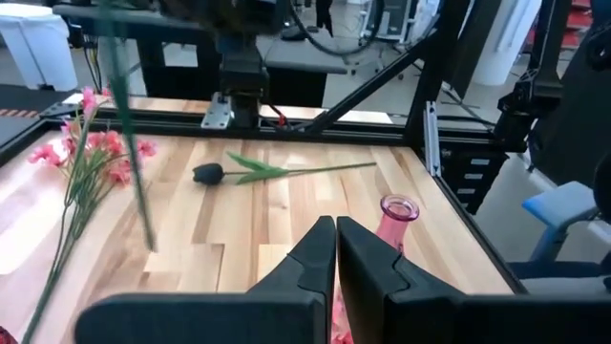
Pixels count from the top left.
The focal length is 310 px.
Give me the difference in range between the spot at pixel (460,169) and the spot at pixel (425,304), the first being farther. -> 26.0 inches.
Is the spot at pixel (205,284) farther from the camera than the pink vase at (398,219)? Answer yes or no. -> Yes.
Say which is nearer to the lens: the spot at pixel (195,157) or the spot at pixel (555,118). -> The spot at pixel (195,157).
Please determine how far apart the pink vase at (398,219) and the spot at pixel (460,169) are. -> 20.6 inches.
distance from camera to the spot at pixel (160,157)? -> 21.3 inches.
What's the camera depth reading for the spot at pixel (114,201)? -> 17.4 inches.
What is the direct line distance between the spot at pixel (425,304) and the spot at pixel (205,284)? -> 13.7 inches.
